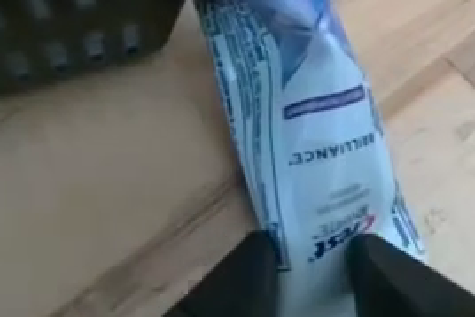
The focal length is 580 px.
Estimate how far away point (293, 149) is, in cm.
9.9
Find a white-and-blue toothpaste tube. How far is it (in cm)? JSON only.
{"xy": [295, 123], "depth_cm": 10.0}
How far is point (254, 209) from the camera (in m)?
0.11
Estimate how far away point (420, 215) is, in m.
0.11
